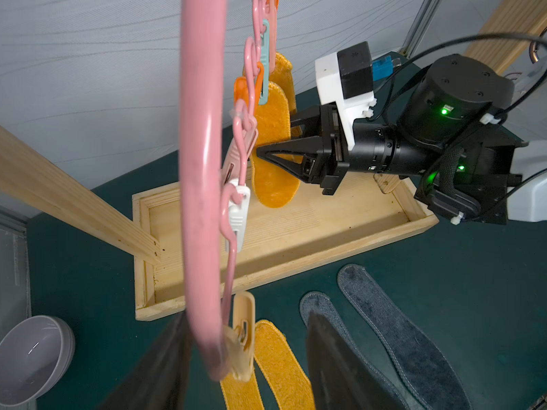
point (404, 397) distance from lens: 393 millimeters
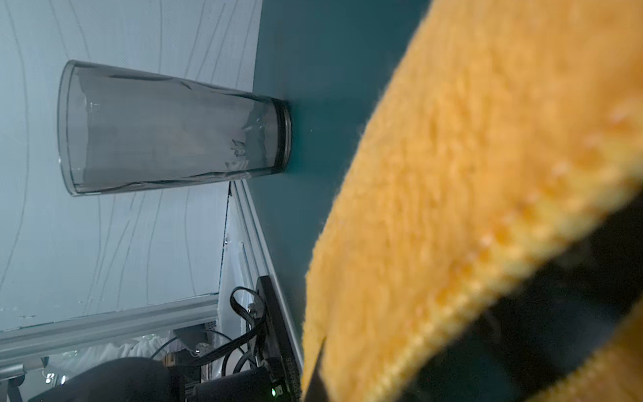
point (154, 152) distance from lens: 222 millimeters
